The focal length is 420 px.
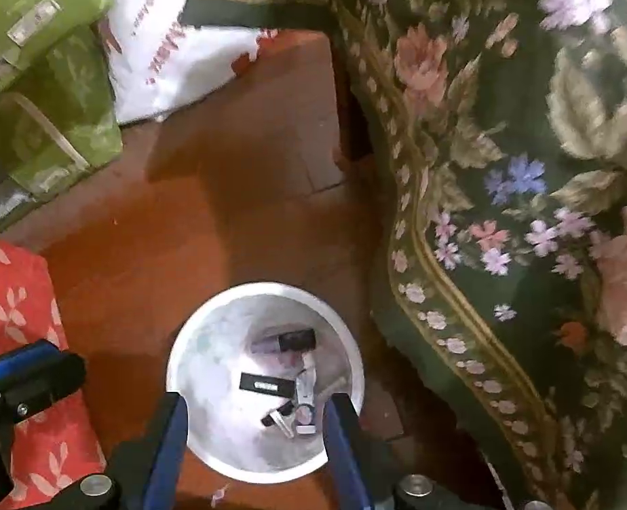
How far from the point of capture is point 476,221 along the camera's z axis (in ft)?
0.559

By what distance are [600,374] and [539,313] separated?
4.2 cm

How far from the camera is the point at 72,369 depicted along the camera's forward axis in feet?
0.478

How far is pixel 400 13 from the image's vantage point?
0.202 meters

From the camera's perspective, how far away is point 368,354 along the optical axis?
0.556 m

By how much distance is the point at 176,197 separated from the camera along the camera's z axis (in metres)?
0.650

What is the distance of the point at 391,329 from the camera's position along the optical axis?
0.234 metres

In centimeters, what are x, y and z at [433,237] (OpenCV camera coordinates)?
(5.7, -0.9, 19.1)

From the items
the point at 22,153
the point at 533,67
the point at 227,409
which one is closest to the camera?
the point at 533,67

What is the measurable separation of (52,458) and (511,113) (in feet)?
1.939

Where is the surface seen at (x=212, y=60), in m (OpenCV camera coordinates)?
(-0.160, -0.337, 0.647)

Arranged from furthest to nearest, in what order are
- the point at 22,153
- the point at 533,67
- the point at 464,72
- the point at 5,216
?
1. the point at 5,216
2. the point at 22,153
3. the point at 464,72
4. the point at 533,67

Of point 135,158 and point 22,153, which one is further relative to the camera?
point 135,158

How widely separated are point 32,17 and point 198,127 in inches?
15.43

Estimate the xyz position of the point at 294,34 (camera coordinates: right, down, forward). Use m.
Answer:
(-0.022, -0.430, 0.735)

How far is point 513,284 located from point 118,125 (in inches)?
28.29

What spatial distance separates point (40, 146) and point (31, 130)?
0.134ft

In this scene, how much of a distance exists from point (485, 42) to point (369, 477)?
0.164 metres

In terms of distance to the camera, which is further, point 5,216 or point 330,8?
point 5,216

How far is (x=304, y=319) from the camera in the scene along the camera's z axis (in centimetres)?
46.1

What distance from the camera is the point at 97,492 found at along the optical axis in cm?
6.3

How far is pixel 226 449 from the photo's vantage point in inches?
15.75

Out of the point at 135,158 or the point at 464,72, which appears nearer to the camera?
the point at 464,72
